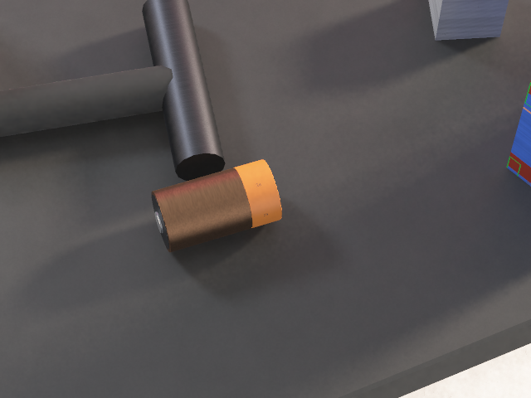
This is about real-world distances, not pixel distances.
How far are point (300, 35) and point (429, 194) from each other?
0.13 meters

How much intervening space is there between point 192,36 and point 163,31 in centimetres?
1.6

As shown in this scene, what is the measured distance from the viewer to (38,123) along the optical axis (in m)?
0.80

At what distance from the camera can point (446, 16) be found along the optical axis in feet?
2.75

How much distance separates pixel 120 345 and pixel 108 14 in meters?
0.21

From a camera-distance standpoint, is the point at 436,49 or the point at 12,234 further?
the point at 436,49

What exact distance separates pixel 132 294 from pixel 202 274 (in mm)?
38

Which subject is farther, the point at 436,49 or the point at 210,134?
the point at 436,49

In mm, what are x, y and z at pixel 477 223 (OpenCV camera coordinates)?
(112, 13, 793)

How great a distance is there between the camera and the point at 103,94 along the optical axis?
804mm

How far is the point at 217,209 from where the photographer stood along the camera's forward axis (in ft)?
2.50

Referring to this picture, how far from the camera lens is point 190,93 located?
802 millimetres

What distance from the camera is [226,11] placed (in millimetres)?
865

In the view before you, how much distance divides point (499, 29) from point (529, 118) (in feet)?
0.34

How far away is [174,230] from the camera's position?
0.76 metres

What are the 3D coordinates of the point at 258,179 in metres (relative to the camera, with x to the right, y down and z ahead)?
(-0.004, -0.010, 0.767)

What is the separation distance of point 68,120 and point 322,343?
0.18m

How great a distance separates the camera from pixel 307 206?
0.80 m

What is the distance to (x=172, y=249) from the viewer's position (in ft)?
2.52

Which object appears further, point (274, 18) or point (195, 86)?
point (274, 18)

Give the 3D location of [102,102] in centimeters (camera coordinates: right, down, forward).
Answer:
(-8.8, -5.2, 80.5)
